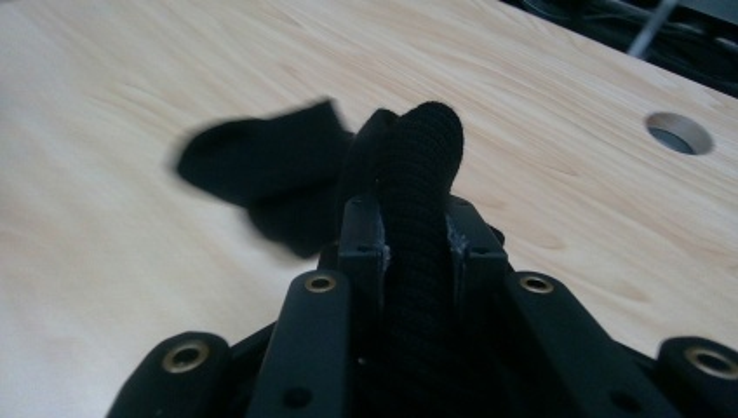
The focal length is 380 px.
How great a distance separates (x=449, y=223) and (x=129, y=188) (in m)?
0.23

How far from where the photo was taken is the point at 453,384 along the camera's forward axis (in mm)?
75

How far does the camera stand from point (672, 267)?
225mm

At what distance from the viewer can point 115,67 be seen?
310 millimetres

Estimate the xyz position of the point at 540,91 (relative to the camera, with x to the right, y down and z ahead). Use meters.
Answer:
(0.147, -0.100, 0.321)

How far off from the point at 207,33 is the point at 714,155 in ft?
1.42

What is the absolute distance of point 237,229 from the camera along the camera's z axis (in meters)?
0.22

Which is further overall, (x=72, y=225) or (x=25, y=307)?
(x=72, y=225)

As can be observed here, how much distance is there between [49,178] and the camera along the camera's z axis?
23.8 centimetres

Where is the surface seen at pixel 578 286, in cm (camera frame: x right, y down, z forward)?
(11.9, 4.4, 21.3)

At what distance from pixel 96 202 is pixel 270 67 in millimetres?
170

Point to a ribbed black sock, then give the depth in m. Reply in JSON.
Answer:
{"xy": [427, 175], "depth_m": 0.100}

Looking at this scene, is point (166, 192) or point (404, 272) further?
point (166, 192)

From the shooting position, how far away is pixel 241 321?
0.19 m

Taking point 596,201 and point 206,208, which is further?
point 596,201

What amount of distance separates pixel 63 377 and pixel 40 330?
3.0 centimetres

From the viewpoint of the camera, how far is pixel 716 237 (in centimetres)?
23.9

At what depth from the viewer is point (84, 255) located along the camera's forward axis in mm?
208
